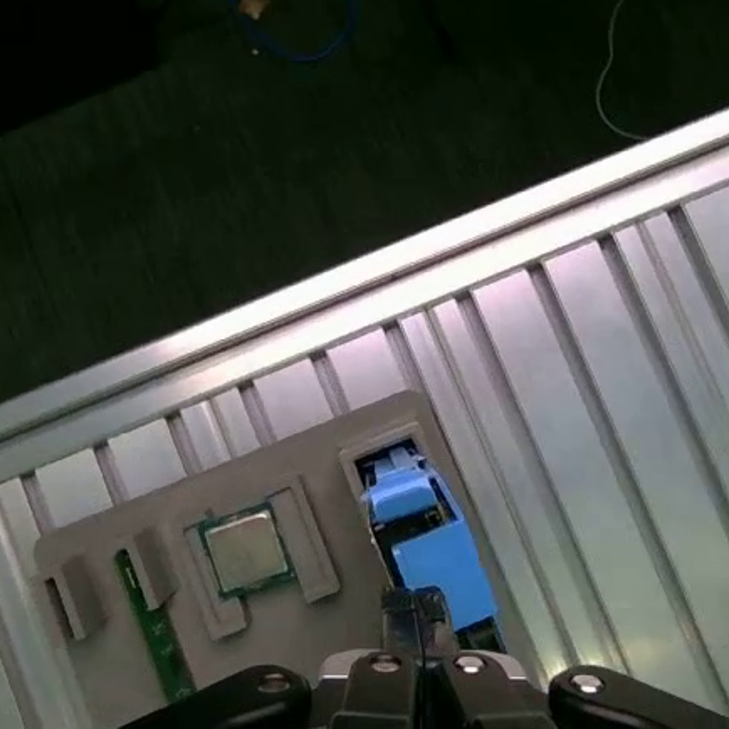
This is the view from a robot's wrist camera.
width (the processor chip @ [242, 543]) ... 33 mm.
